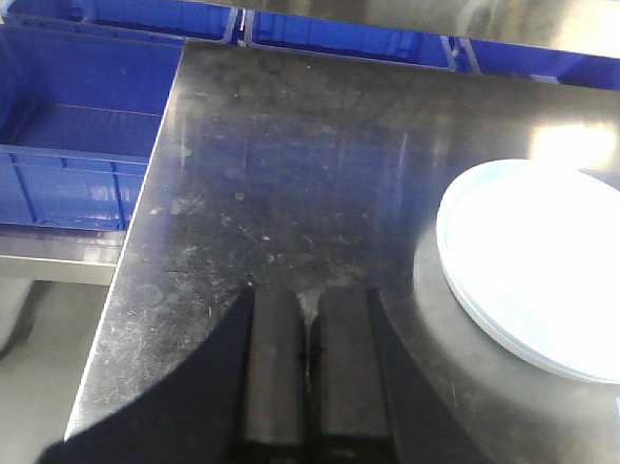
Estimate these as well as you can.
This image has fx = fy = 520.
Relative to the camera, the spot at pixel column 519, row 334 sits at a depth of 320 mm.
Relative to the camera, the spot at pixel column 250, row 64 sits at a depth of 502 mm.
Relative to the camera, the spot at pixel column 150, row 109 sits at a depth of 1029 mm.
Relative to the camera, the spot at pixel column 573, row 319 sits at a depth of 351 mm.
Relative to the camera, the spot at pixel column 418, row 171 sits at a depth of 433 mm.
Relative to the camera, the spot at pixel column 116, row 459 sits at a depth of 61 mm.
